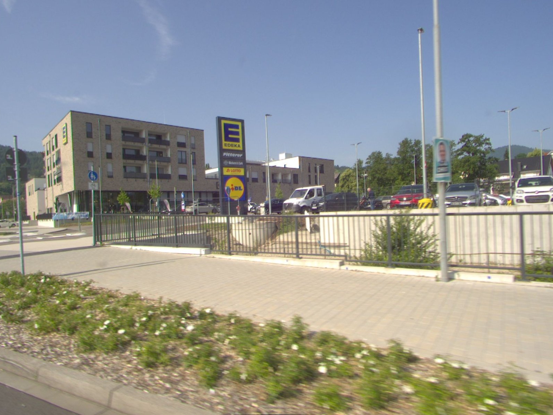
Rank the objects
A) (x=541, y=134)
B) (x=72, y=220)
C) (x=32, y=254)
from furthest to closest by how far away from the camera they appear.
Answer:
(x=72, y=220) > (x=541, y=134) > (x=32, y=254)

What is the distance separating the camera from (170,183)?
64.6 metres

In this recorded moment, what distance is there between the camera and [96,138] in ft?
184

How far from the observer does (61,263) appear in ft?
33.2

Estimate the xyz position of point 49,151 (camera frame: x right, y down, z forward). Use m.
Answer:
(-45.30, -10.74, 67.42)

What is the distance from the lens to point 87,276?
332 inches

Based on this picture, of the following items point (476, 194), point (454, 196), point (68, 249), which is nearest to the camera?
point (68, 249)

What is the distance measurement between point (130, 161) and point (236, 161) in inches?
1524

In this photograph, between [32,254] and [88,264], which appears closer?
[88,264]

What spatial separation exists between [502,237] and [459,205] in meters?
2.35

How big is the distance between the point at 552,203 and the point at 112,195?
56650 mm

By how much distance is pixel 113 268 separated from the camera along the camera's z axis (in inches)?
361

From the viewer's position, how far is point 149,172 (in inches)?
2437

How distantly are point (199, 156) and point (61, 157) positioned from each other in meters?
25.2

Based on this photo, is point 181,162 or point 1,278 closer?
point 1,278

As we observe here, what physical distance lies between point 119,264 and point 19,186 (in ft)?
10.4

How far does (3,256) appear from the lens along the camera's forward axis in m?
11.8

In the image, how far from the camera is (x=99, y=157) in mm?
56268

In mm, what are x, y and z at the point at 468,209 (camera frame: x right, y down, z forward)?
(8009, 61, 14312)

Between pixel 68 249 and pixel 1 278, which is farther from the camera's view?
pixel 68 249

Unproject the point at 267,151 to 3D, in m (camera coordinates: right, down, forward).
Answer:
(-0.77, -4.35, 27.83)

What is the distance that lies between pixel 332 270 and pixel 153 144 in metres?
60.8

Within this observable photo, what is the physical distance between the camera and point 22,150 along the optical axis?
26.2ft
